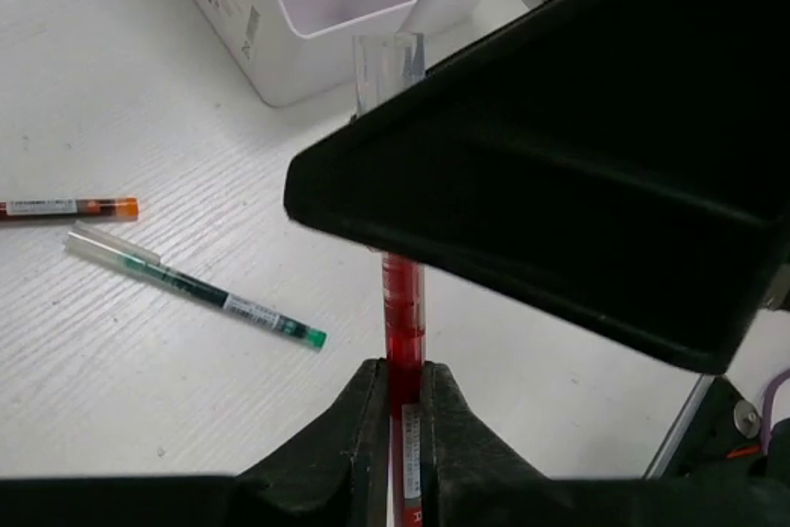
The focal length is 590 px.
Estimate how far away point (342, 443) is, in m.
0.09
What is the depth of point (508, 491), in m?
0.03
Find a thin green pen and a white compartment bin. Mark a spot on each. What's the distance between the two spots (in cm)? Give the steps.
Thin green pen: at (98, 246), depth ≈ 29.9 cm
White compartment bin: at (272, 35), depth ≈ 31.8 cm
Gap across the image ≈ 14.3 cm
Depth gap = 31.8 - 29.9 = 1.9 cm
Straight-line distance = sqrt(gap across the image^2 + depth gap^2) = sqrt(14.3^2 + 1.9^2) = 14.4 cm
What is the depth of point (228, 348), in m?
0.32
